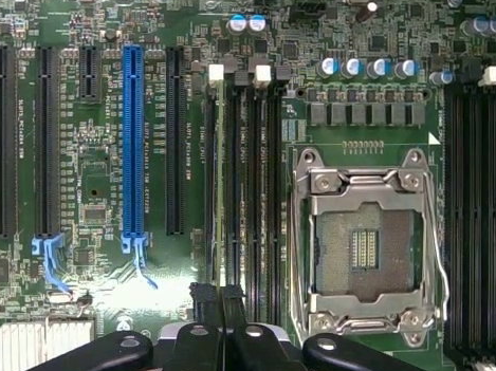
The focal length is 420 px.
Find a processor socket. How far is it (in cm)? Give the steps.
Position in the image: (368, 275)
Edges: (367, 331), (369, 168)
Apparent size = sqrt((369 - 367)^2 + (331 - 168)^2) = 163 px
True size ≈ 8.3 cm
Depth = focal length * true size / apparent size = 420 * 8.3 / 163 = 21.4 cm
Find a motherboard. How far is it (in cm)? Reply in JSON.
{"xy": [226, 123], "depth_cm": 20.8}
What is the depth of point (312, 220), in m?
0.208
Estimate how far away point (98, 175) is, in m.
0.206
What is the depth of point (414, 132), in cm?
21.6
